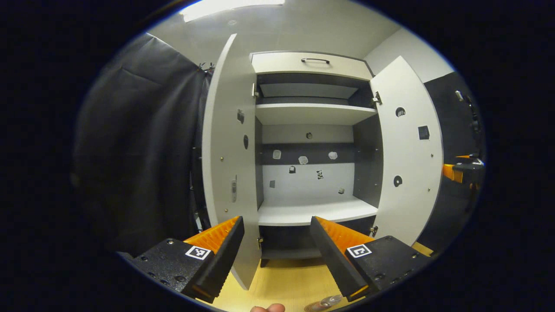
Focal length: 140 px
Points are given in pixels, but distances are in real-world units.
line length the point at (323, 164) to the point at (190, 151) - 0.73 meters
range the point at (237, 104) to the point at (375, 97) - 0.49 meters
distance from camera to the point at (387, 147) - 0.36 meters
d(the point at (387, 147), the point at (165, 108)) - 0.95 meters
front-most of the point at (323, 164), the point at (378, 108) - the point at (378, 108)
